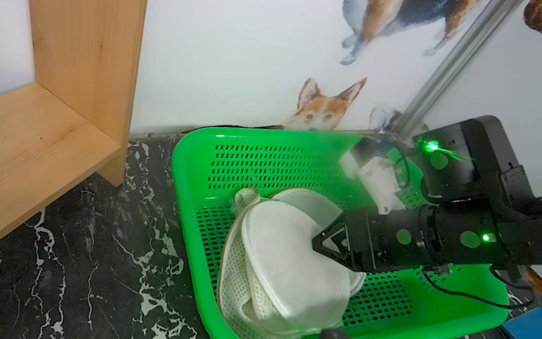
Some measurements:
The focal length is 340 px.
How far from the camera would you say point x=339, y=294 is? In cm, please. A rough figure will do. Digits only.
Answer:
43
Ranking point x=384, y=9 and point x=275, y=313 by distance from the camera, which comes out farther?
Answer:
point x=384, y=9
How far away from the viewer does point x=161, y=81 sit? In cm, please. A rough figure will do. Digits only.
Answer:
48
Depth order question: does point x=392, y=58 come after point x=331, y=38 going away from the camera?
Answer:
Yes.
What is the true 3D distance from point x=384, y=9 to point x=339, y=294? In cm, please. A rough figure will do. Digits only.
Answer:
43
